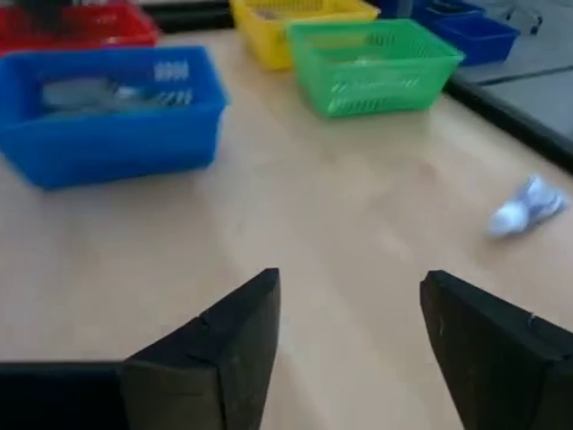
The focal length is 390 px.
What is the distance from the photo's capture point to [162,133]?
27.0 cm

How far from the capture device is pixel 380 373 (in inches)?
7.65

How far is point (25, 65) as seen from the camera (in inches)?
12.00

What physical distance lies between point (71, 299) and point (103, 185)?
0.099 m

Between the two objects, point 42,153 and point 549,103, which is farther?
point 549,103

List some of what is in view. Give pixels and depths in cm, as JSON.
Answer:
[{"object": "blue tray", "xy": [96, 102], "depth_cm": 30.2}]

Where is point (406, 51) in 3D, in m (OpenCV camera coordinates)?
(0.136, -0.185, 0.434)

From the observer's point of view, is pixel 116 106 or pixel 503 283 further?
pixel 116 106

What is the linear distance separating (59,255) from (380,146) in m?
0.262

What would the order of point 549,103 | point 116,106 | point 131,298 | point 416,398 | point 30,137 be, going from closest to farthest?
point 416,398 < point 131,298 < point 30,137 < point 116,106 < point 549,103

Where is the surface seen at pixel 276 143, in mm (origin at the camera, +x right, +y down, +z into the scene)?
(-8, -62, 345)

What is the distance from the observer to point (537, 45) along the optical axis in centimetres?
286.3

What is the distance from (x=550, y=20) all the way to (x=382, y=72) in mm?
3989

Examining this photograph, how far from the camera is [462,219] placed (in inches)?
11.17

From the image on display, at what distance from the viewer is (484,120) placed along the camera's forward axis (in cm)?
40.3

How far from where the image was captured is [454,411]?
181 mm

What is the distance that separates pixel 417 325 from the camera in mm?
215

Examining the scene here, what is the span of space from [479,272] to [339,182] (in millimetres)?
122
